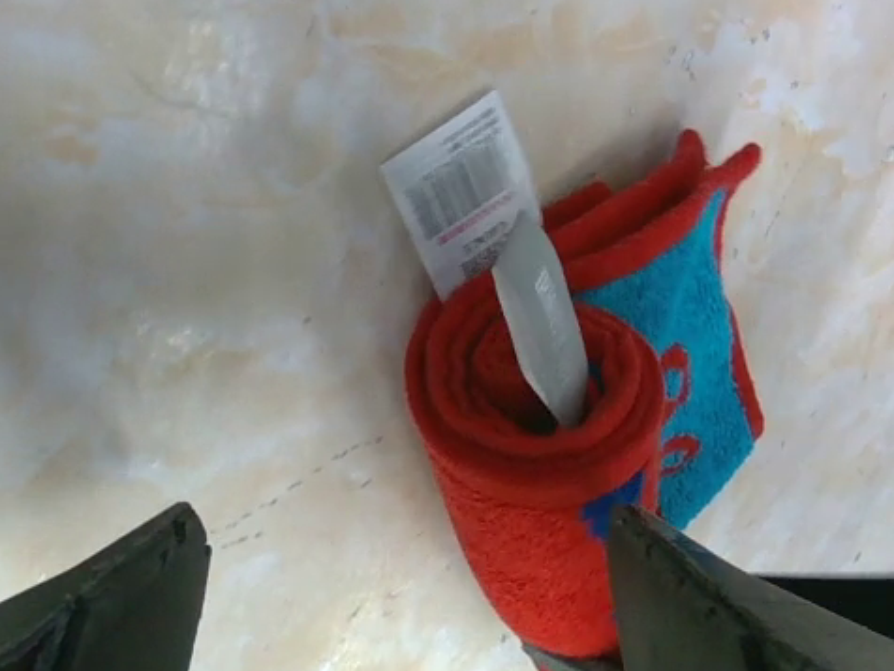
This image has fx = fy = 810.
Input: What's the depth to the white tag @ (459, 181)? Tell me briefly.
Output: Its depth is about 17.3 centimeters.
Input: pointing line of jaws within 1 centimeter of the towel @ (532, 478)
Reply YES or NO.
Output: NO
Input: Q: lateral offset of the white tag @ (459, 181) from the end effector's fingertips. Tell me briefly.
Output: I'd say 1.2 centimeters right.
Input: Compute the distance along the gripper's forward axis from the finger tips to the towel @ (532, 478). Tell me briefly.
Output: 1.4 centimeters more.
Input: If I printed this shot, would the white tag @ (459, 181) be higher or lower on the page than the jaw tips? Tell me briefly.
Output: In the shot, the white tag @ (459, 181) appears higher than the jaw tips.
